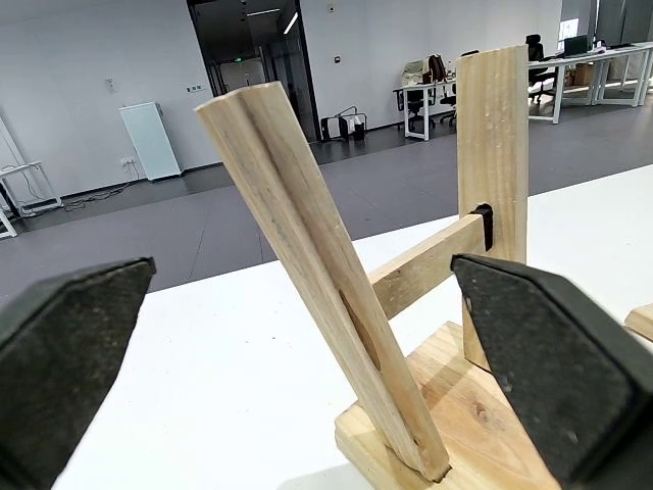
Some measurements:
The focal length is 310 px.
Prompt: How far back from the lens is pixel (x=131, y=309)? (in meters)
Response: 0.085

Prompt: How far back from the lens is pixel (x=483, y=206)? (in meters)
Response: 0.193

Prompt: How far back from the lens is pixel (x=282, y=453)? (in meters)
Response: 0.232

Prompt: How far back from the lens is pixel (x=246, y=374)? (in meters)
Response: 0.313

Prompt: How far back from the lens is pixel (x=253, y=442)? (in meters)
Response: 0.245

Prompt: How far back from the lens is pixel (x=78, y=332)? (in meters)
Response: 0.065

